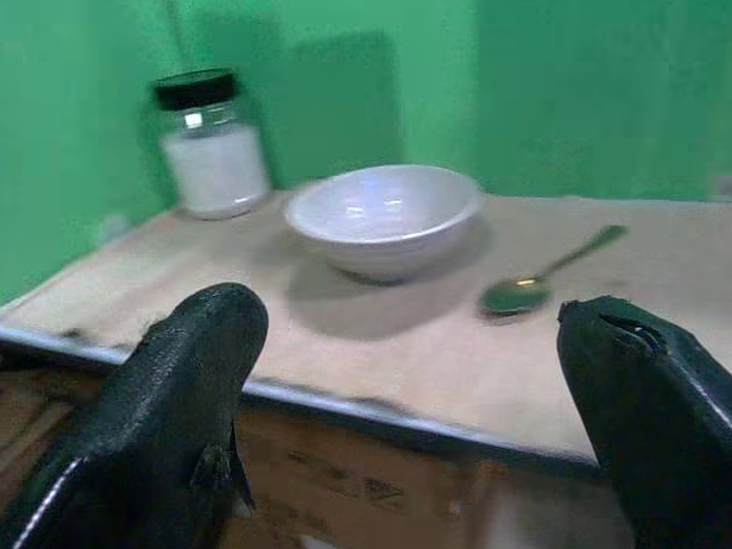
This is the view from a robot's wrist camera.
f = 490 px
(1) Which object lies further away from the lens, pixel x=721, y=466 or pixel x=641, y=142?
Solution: Pixel x=641, y=142.
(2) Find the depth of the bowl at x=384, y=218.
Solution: 466 mm.
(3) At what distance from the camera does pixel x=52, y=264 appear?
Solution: 492 mm.
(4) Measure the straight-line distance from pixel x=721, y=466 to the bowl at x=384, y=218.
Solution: 415 mm.
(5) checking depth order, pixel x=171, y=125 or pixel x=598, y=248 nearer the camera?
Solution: Pixel x=598, y=248.
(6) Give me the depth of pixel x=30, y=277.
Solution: 475 mm.
